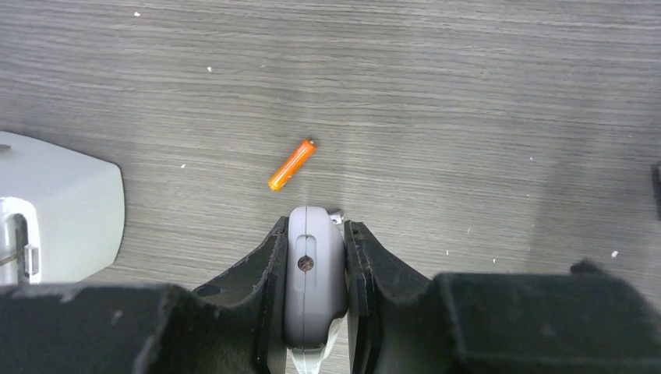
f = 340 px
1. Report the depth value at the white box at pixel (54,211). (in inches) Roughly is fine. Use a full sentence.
The white box at pixel (54,211) lies at roughly 8 inches from the camera.
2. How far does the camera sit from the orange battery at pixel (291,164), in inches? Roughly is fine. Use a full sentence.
Measured from the camera, the orange battery at pixel (291,164) is 9 inches away.
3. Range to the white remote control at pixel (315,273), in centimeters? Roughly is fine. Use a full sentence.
Along the camera's viewing axis, the white remote control at pixel (315,273) is 11 centimeters out.
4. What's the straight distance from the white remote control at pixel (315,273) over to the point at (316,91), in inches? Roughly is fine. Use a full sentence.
Measured point to point, the white remote control at pixel (315,273) and the point at (316,91) are 6 inches apart.
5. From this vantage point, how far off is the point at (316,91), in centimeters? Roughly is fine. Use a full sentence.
The estimated depth of the point at (316,91) from the camera is 22 centimeters.
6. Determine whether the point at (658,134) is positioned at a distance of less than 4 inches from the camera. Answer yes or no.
no
